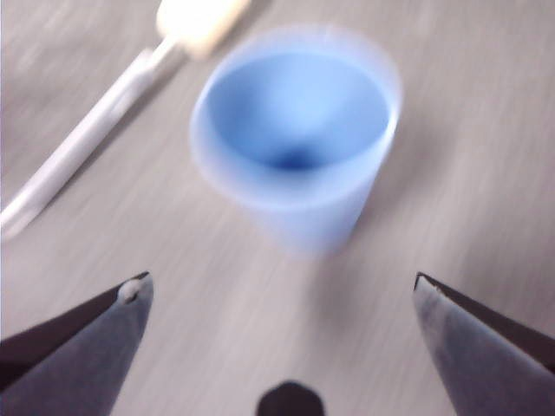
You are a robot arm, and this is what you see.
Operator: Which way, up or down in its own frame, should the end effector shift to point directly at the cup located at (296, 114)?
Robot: up
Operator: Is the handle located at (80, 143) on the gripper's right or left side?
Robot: left
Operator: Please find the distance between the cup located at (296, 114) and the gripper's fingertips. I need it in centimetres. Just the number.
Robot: 10.9
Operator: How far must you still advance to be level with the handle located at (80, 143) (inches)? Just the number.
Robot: 6.8
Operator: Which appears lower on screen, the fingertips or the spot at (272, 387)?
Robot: the spot at (272, 387)
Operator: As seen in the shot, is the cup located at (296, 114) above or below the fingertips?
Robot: above
